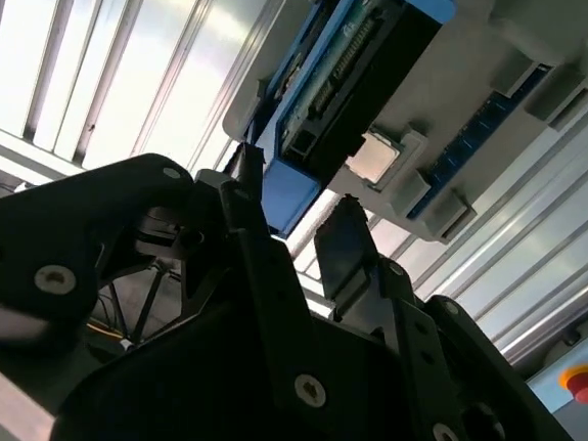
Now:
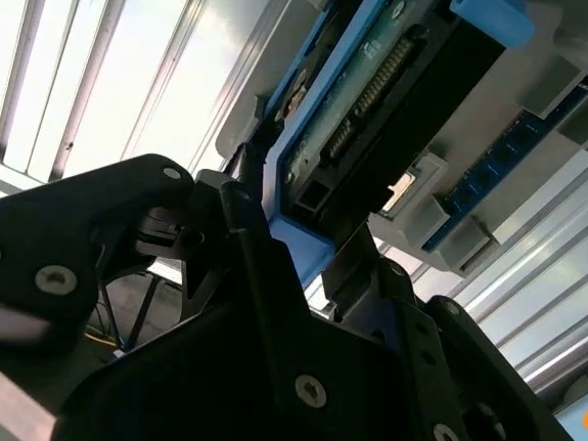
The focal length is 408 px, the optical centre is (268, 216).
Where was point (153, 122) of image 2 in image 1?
[167, 105]
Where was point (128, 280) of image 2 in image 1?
[132, 276]
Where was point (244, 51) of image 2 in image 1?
[247, 43]
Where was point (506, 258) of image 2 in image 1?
[485, 230]
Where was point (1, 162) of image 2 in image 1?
[31, 142]
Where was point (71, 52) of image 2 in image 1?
[95, 43]
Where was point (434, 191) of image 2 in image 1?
[417, 166]
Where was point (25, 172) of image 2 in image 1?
[51, 151]
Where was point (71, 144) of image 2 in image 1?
[93, 126]
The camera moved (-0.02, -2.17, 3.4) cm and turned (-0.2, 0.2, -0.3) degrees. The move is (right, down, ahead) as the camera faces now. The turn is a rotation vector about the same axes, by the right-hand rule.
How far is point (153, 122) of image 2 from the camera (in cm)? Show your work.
In image 1: (167, 105)
Lens distortion: small
With the camera's turn undone = (167, 105) rotated by (0.2, -0.2, 0.3) degrees = (166, 103)
Disparity in y = 103 - 122 = -19 px
Pixels from centre = 103 - 216 = -113 px
Depth = (focal length · move down - pixels from centre · move ahead) / disparity = (408 · (-2.17) - (-113) · 3.4) / (-19) = (-885.36 - (-384.2)) / (-19) = -501.16 / (-19) = 26.4 cm
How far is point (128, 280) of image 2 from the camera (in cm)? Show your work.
In image 1: (132, 276)
Lens distortion: small
With the camera's turn undone = (132, 276) rotated by (0.2, -0.2, 0.3) degrees = (130, 274)
Disparity in y = 274 - 280 = -6 px, too small to triangulate
Estimated depth ≈ 142.6 cm
